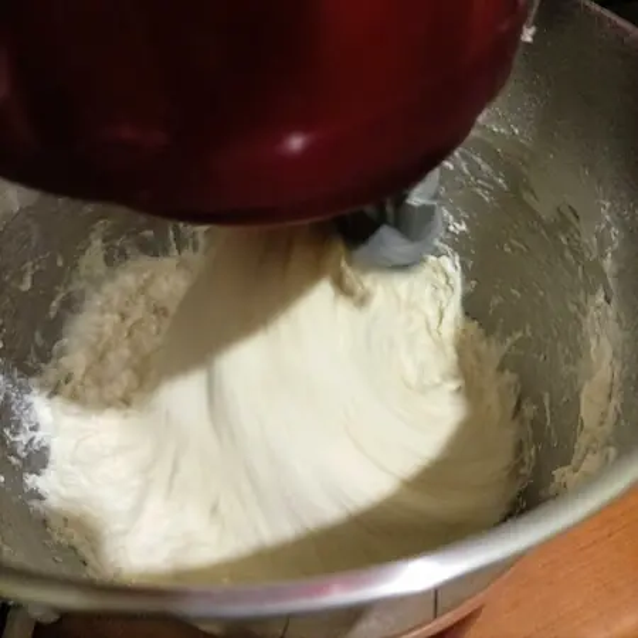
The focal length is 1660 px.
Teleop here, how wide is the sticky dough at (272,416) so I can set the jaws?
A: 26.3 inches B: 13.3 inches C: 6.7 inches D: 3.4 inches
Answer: C
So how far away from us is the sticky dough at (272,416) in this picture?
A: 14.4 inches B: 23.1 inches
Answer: B
